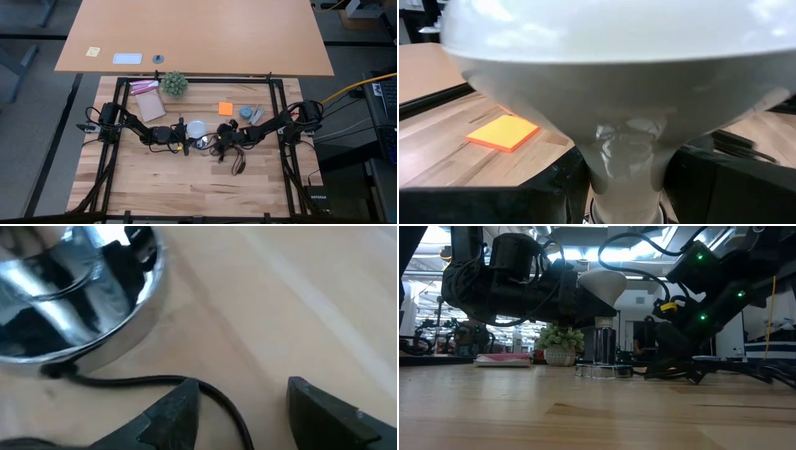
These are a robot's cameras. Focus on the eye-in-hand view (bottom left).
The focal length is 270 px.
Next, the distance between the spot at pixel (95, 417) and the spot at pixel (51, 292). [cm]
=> 5.5cm.
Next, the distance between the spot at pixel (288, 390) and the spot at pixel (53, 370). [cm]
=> 9.9cm.
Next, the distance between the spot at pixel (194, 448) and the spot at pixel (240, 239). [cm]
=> 11.3cm.
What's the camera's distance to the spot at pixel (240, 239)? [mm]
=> 149mm.
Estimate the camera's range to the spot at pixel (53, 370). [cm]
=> 11.6cm.
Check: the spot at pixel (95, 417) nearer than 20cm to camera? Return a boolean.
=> True
